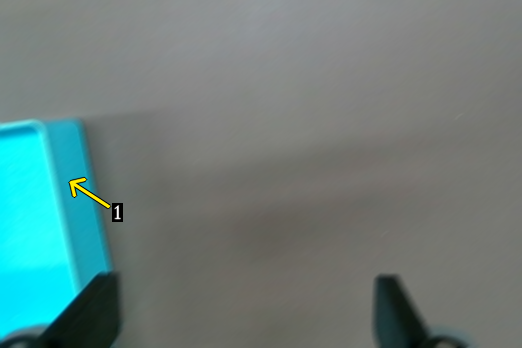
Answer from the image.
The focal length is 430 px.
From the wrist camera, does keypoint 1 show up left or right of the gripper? My answer: left.
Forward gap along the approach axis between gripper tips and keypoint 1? About 351 mm, forward only.
